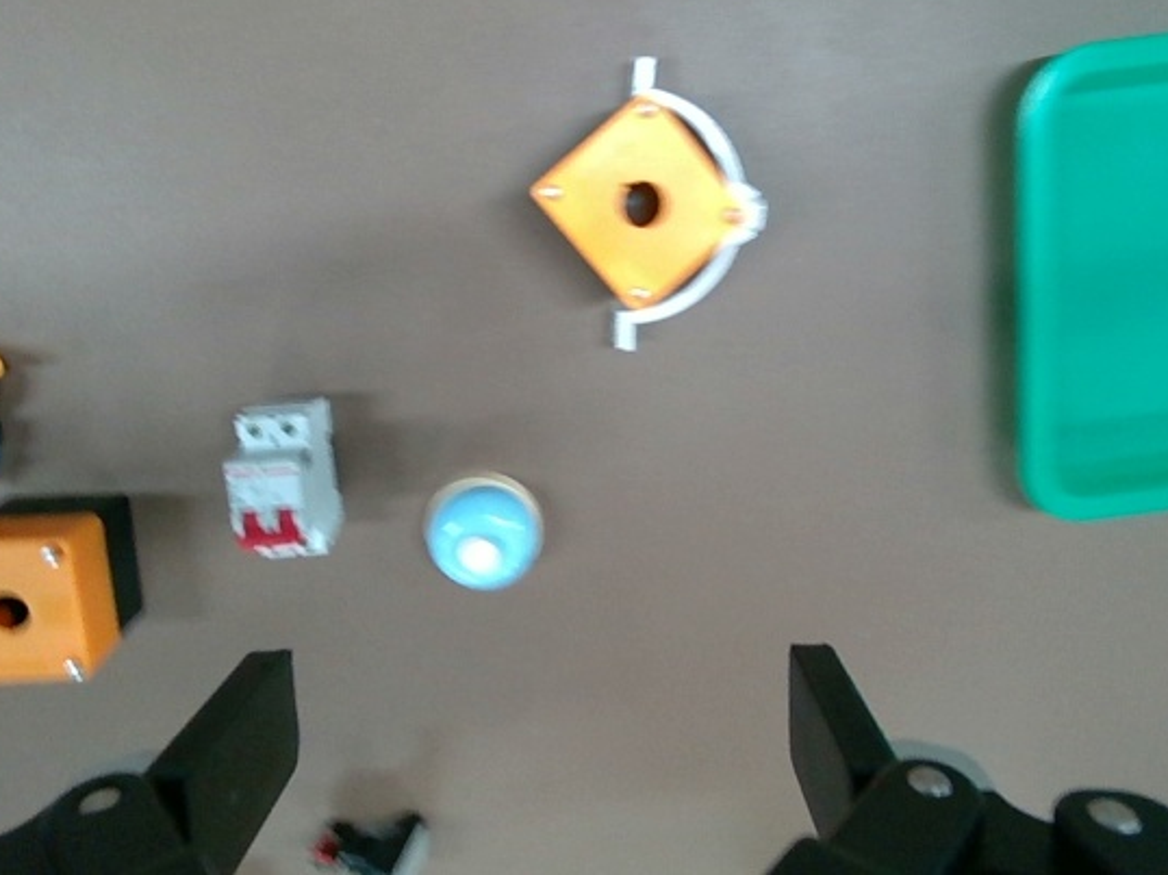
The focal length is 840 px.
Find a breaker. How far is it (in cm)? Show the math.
Location: (281, 474)
Edge pixels: (272, 405), (291, 556)
Apparent span = sqrt((291 - 272)^2 + (556 - 405)^2) = 152 px
Physical span ≈ 7.8 cm
Distance = focal length * physical span / apparent span = 840 * 7.8 / 152 = 43.1 cm
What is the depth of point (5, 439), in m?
0.47
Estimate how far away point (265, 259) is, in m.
0.45
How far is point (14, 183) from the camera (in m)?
0.44
